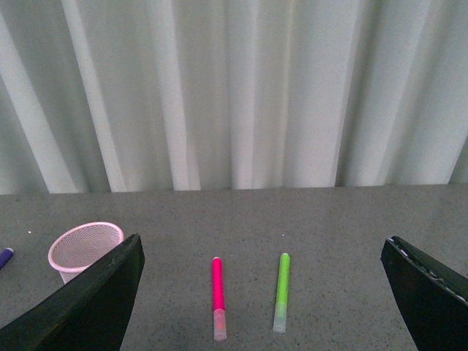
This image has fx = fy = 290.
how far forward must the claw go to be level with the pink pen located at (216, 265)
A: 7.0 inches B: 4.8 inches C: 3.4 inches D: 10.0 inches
D

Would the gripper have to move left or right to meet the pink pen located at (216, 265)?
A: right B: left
B

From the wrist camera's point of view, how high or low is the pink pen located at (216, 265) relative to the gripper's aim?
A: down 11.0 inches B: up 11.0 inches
A

